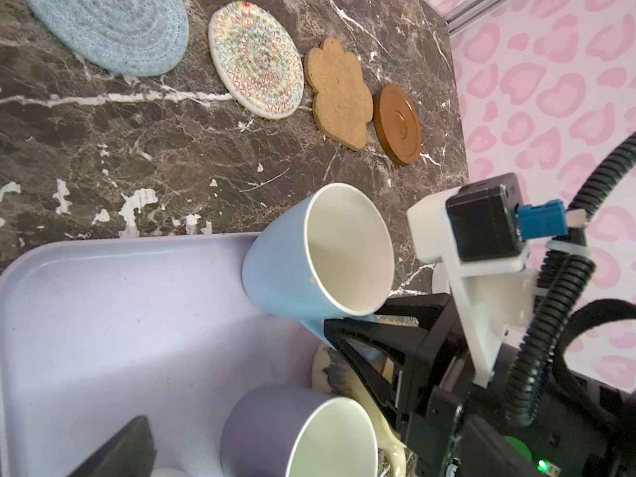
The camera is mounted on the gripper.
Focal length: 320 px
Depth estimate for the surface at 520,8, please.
66.9 centimetres
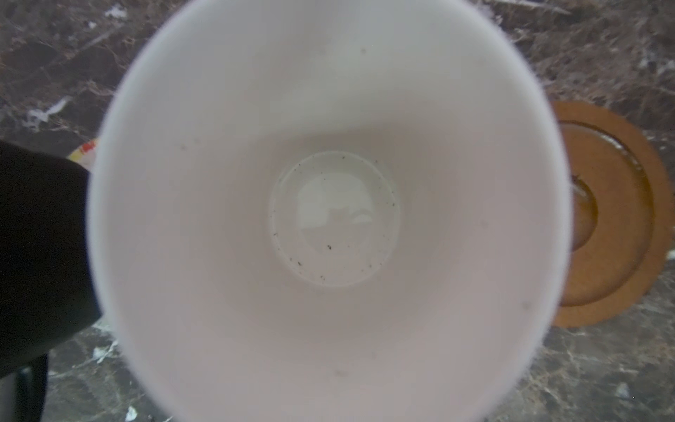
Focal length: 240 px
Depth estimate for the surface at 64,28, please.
14.2 centimetres
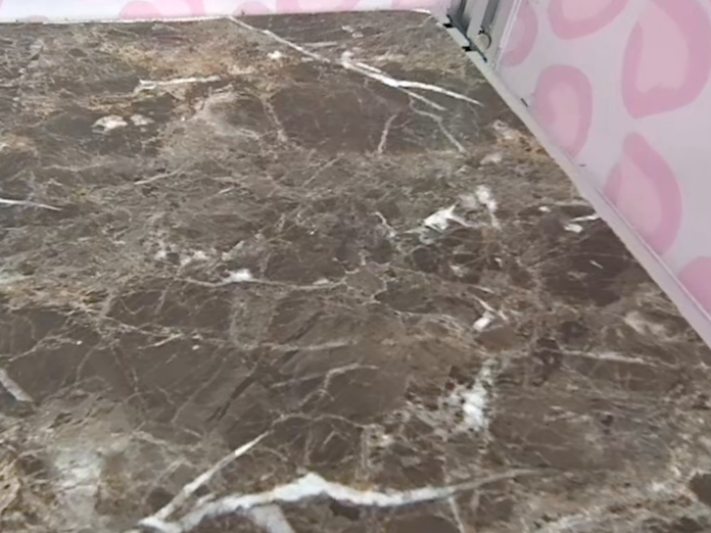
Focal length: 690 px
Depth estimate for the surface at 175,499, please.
19.5 centimetres
